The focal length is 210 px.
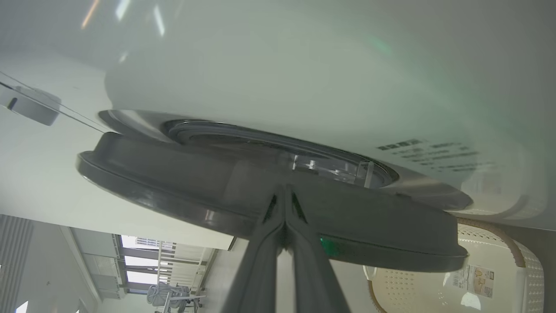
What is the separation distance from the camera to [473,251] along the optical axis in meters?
0.481

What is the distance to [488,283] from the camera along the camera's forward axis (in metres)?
0.445

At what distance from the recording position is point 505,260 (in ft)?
1.386

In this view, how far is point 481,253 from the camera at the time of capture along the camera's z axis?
46.5 cm
